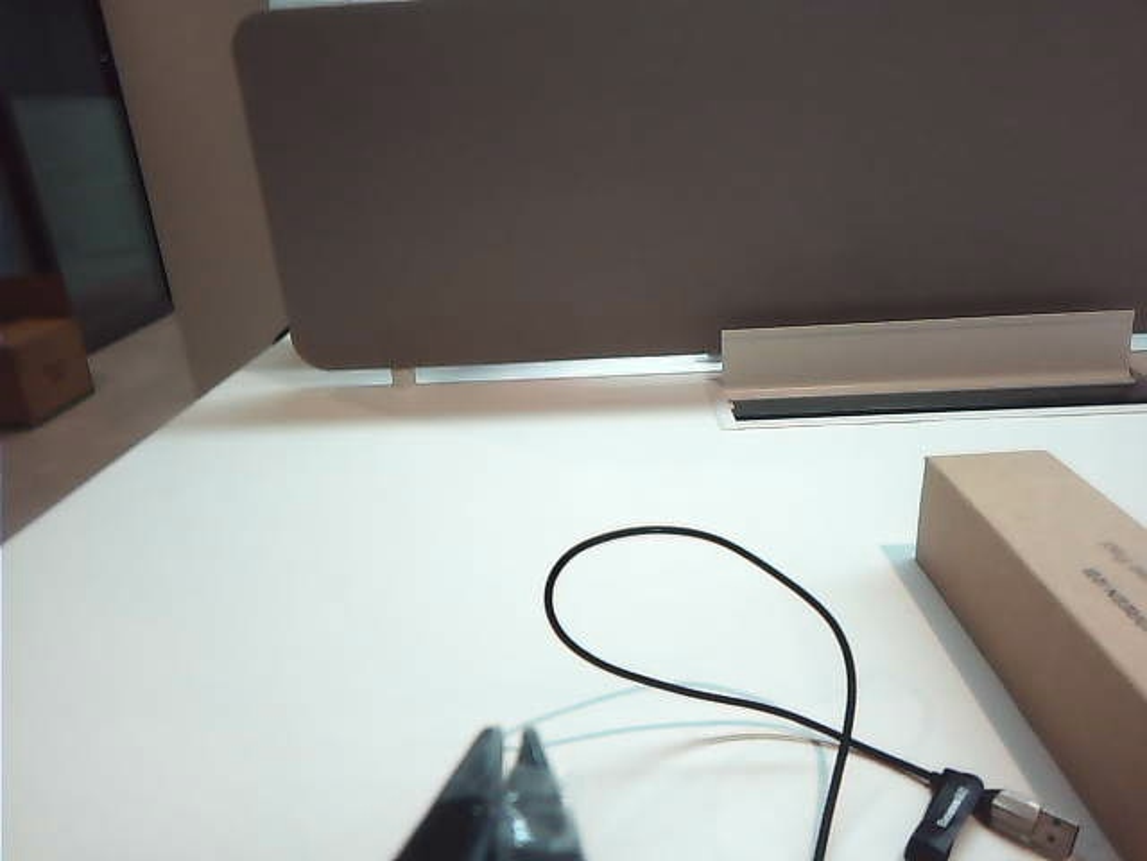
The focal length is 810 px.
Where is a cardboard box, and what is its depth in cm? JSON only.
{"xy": [45, 375], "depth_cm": 314.6}
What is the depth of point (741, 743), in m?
0.349
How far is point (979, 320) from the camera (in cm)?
75.2
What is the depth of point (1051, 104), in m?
0.696
